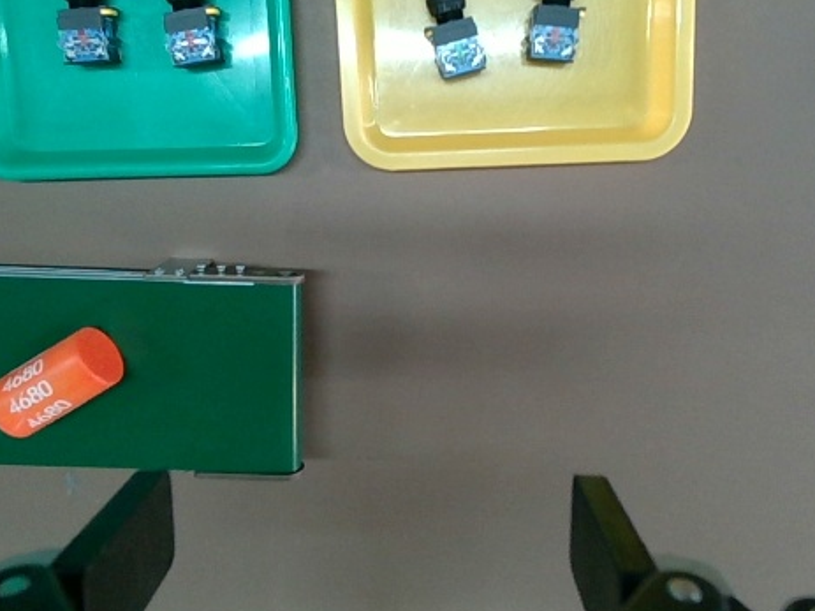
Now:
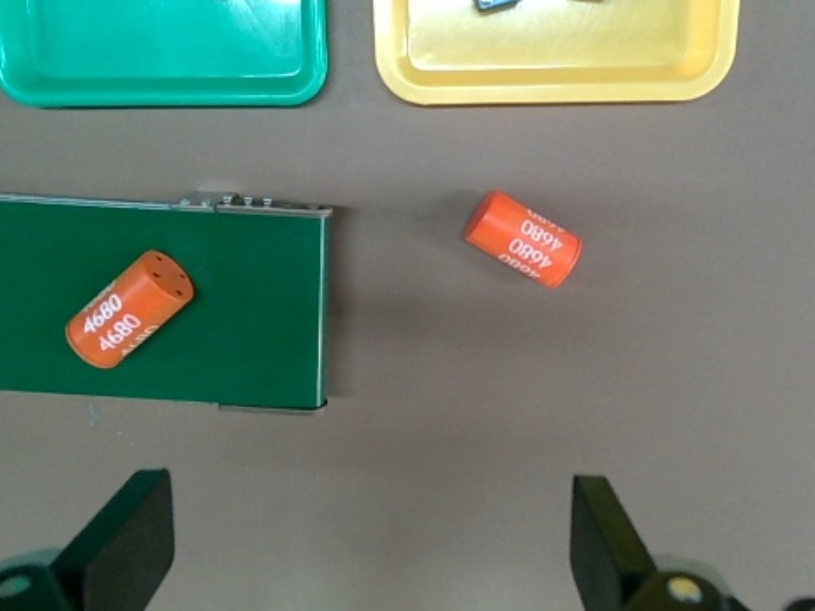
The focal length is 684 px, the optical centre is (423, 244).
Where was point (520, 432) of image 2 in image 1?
[499, 490]
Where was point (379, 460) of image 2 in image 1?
[359, 522]
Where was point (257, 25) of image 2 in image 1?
[230, 97]
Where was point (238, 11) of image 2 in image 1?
[211, 84]
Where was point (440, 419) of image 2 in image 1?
[419, 479]
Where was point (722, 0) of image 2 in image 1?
[677, 64]
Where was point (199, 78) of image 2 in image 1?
[173, 149]
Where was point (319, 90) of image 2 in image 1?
[290, 158]
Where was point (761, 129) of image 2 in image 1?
[722, 185]
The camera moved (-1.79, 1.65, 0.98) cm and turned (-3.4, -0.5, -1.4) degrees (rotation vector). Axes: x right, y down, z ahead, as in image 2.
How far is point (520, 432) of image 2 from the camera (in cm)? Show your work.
In image 1: (499, 490)
Lens distortion: small
With the camera's turn undone = (499, 490) rotated by (3.4, 0.5, 1.4) degrees = (498, 447)
Parallax in x = 498 - 520 = -22 px
Pixels from centre = 498 - 423 = 75 px
Depth = (focal length · move right - pixels from centre · move ahead) / parallax = (684 · (-1.79) - 75 · 0.98) / (-22) = (-1224.36 - 73.5) / (-22) = -1297.86 / (-22) = 59.0 cm
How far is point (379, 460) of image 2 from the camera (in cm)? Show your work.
In image 1: (359, 522)
Lens distortion: small
With the camera's turn undone = (359, 522) rotated by (3.4, 0.5, 1.4) degrees = (360, 474)
Parallax in x = 360 - 379 = -19 px
Pixels from centre = 360 - 423 = -63 px
Depth = (focal length · move right - pixels from centre · move ahead) / parallax = (684 · (-1.79) - (-63) · 0.98) / (-19) = (-1224.36 - (-61.74)) / (-19) = -1162.62 / (-19) = 61.2 cm
